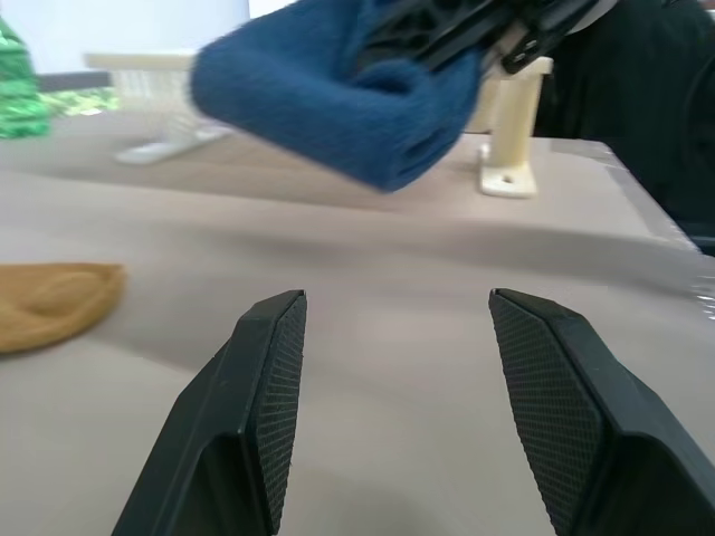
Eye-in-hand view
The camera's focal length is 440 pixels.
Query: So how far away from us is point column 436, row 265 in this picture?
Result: 24.0 centimeters
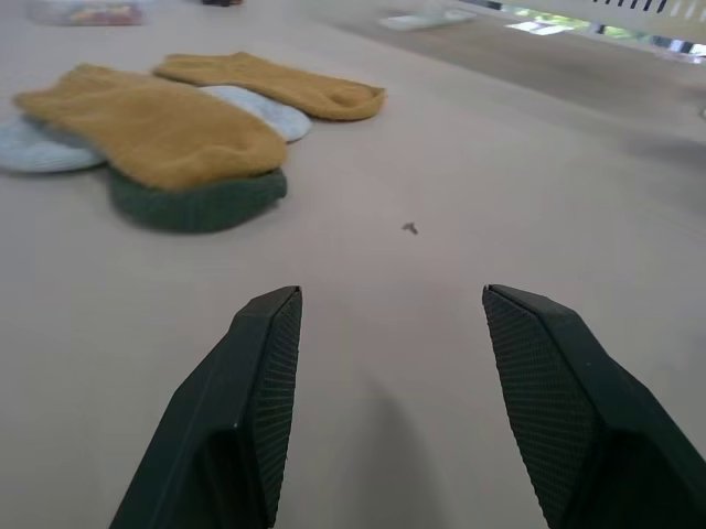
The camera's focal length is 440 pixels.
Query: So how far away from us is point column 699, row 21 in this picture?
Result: 30.8 centimeters
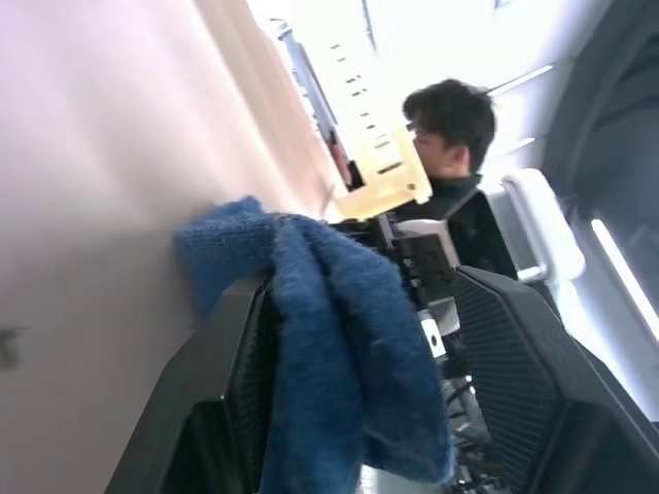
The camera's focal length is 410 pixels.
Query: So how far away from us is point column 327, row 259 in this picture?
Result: 9.7 centimeters
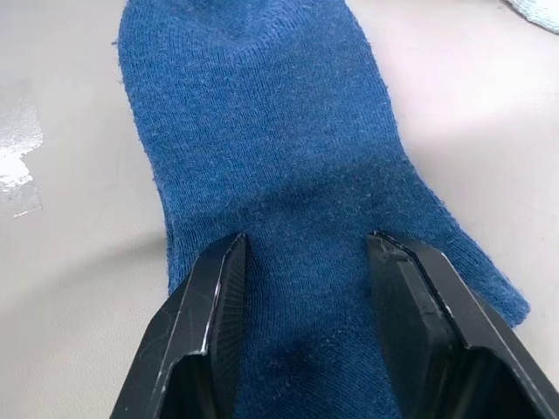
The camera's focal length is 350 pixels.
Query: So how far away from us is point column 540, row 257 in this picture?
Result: 10.3 centimeters
